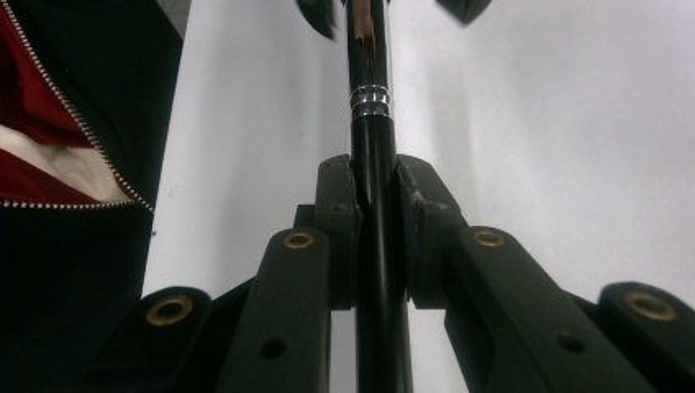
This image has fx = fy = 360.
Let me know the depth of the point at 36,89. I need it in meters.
roughly 0.180 meters
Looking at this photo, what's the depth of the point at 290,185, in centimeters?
roughly 16.3 centimeters
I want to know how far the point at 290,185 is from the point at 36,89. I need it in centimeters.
roughly 14.2 centimeters
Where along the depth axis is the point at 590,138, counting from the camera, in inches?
roughly 6.1 inches
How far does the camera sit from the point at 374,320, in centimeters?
roughly 8.4 centimeters
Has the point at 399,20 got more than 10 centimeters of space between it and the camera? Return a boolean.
true
